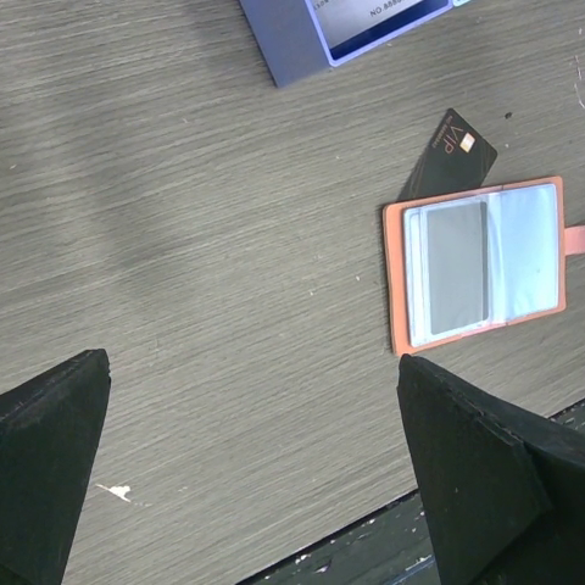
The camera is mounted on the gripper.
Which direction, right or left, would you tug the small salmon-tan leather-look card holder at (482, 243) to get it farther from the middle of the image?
Right.
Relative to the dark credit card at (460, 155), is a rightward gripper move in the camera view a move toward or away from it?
Toward.
